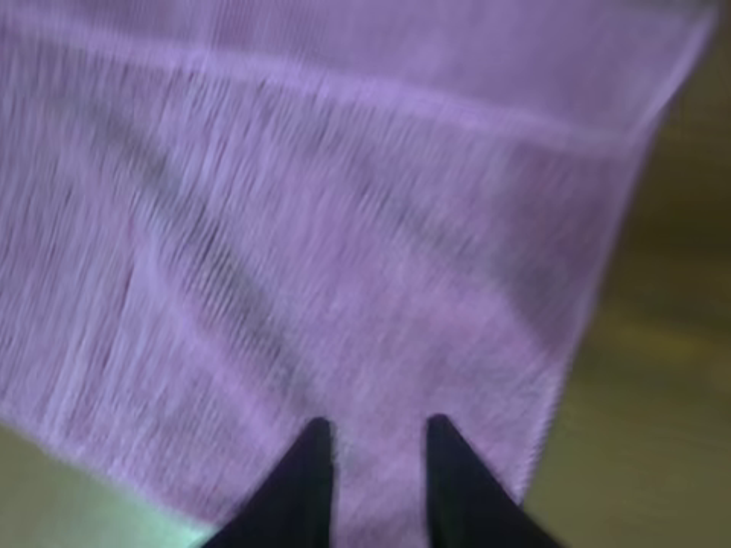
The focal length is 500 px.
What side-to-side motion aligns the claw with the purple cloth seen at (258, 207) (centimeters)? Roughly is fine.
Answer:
Best guess: 5 centimeters left.
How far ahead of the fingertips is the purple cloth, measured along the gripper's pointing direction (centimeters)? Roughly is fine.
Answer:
Roughly 11 centimeters.
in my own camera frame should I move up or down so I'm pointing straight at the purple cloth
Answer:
Up from the camera's view.
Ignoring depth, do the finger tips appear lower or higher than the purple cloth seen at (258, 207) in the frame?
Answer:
The finger tips are lower in the frame.
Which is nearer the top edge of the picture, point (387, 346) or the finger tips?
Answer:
Point (387, 346) is nearer the top of the picture than the finger tips.
